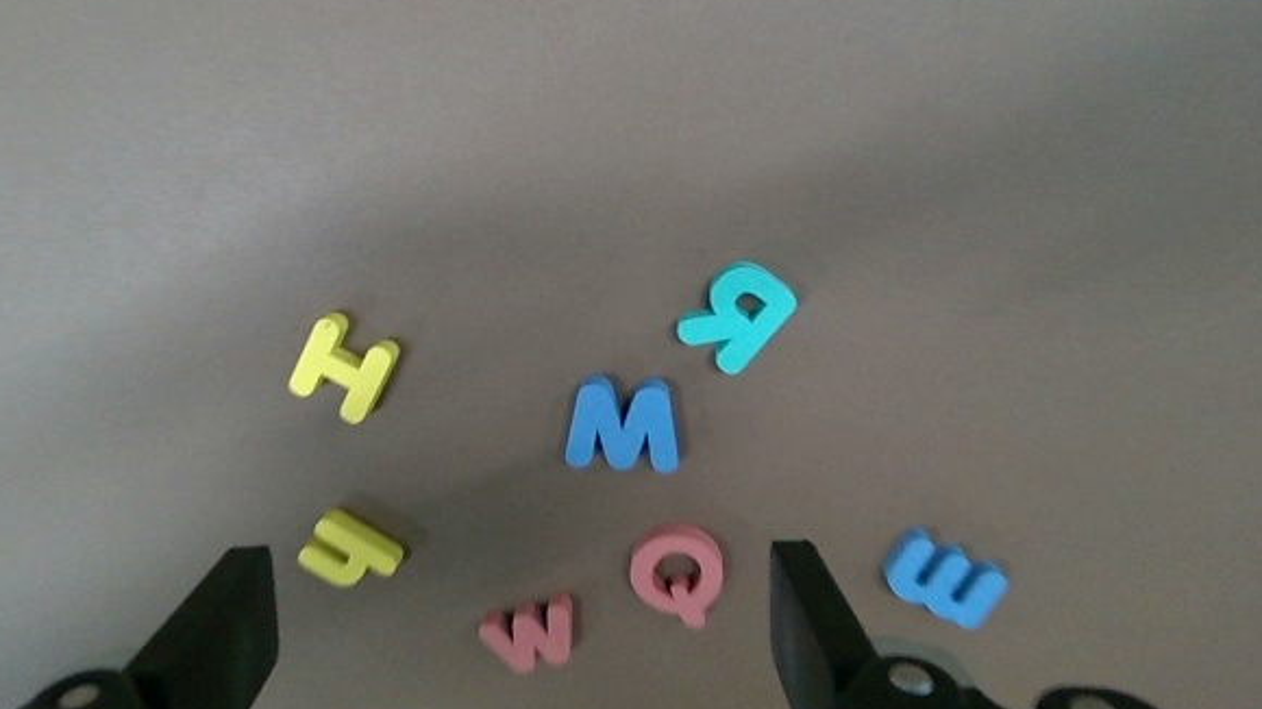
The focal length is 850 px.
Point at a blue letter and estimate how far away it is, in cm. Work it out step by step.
Position in the image: (597, 425)
Edges: (572, 421), (674, 426)
Size in the image = sqrt((674 - 572)^2 + (426 - 421)^2) = 102 px
Real size ≈ 3.4 cm
Depth = focal length * real size / size in the image = 850 * 3.4 / 102 = 28.3 cm
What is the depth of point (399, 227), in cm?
28.5
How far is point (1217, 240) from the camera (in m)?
0.258
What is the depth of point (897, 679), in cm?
10.3
